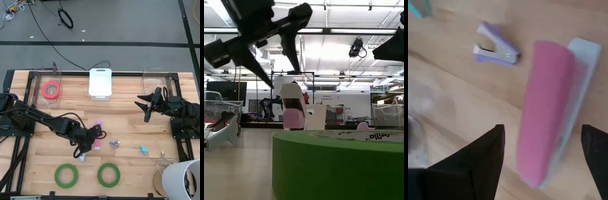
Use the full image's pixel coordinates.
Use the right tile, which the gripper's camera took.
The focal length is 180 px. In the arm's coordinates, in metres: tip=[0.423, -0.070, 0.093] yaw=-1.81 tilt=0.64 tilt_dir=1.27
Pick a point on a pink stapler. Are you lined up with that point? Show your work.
Pink stapler: at (549, 106)
Going straight down, the gripper lands at: (595, 97)
Gap right in the picture: about -0.008 m
Gap up in the picture: about 0.009 m (measured in the arm's xy plane; from this camera angle, the point appears below the landing spot)
Picture right, in the arm's axes = (cos(yaw), sin(yaw)) = (cos(-1.81), sin(-1.81)) = (-0.237, -0.972)
Picture up, in the arm's axes = (-sin(yaw), cos(yaw)) = (0.972, -0.237)
Move = gap right * picture right + gap up * picture up = -0.008 * (-0.237, -0.972) + 0.009 * (0.972, -0.237) = (0.011, 0.006) m
New position = tip + move = (0.423, -0.070) + (0.011, 0.006) = (0.434, -0.064) m
Distance to move = sqrt(0.011^2 + 0.006^2) = 0.013 m
Lined up (within 0.02 m)? 0.013 < 0.02, so yes
